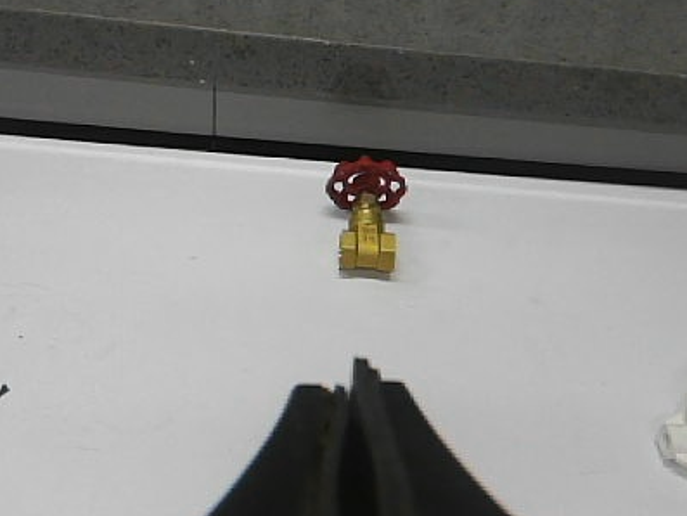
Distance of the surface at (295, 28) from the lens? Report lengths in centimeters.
55.8 centimeters.
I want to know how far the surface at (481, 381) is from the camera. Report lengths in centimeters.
46.8 centimeters.
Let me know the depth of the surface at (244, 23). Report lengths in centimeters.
55.5 centimeters.
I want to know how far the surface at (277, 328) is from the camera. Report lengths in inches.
19.0 inches.
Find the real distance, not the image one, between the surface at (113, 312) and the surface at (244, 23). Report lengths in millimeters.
209 millimeters.
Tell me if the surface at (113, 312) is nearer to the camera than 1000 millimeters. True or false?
True.
